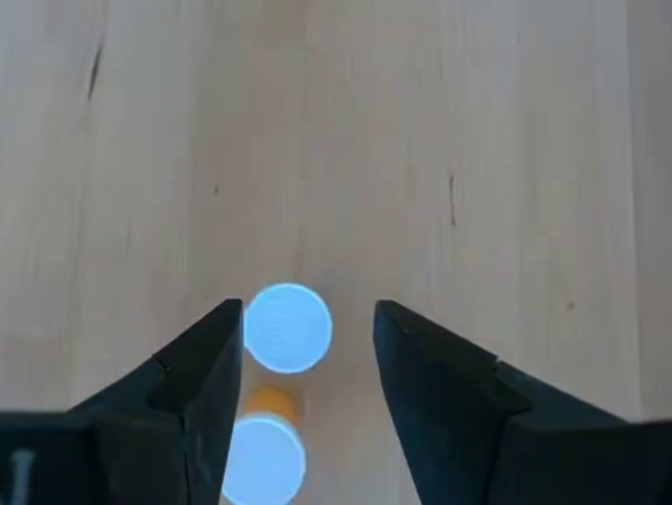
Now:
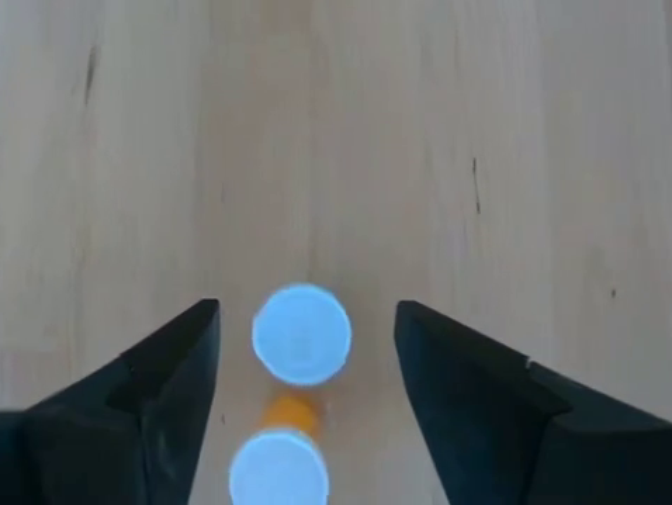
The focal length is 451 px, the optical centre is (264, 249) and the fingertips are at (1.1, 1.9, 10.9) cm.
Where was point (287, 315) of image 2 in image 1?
[274, 310]
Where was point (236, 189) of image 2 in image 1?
[230, 190]
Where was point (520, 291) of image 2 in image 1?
[489, 297]
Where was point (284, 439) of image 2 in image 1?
[267, 423]
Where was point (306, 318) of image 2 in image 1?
[290, 314]
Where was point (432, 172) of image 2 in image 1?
[412, 180]
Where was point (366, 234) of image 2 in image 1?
[349, 237]
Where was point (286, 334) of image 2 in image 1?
[271, 327]
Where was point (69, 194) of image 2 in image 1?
[66, 188]
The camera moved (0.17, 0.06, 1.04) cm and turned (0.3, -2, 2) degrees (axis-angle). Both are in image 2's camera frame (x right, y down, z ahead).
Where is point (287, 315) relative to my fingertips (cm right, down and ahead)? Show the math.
Match in image 1: (274, 310)
Lens distortion: small
With the camera's turn undone = (274, 310) rotated by (-0.3, 2, -2) degrees = (292, 312)
Shift in x = 292 - 287 = 5 px, too small to triangulate
Depth by eye ≈ 11.8 cm
Right of the camera = (x - centre x) · depth / focal length = (287 - 264) · 11.8 / 451 = 0.6 cm
Down from the camera = (y - centre y) · depth / focal length = (315 - 249) · 11.8 / 451 = 1.7 cm
From the fingertips = (right, down, depth) - fingertips = (0.6, 1.7, 11.8) - (1.1, 1.9, 10.9) = (-0.5, -0.2, 0.9) cm
Would closing now pinch that exact spot? maybe
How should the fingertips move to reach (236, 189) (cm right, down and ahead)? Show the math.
Match in image 1: (230, 190)
Lens distortion: small
With the camera's turn undone = (230, 190) rotated by (-0.3, 2, -2) degrees = (244, 193)
Shift in x = 244 - 236 = 8 px, too small to triangulate
Depth by eye ≈ 18.7 cm
Right of the camera = (x - centre x) · depth / focal length = (236 - 264) · 18.7 / 451 = -1.2 cm
Down from the camera = (y - centre y) · depth / focal length = (189 - 249) · 18.7 / 451 = -2.5 cm
From the fingertips = (right, down, depth) - fingertips = (-1.2, -2.5, 18.7) - (1.1, 1.9, 10.9) = (-2.3, -4.4, 7.8) cm
Would closing now pinch that exact spot? no
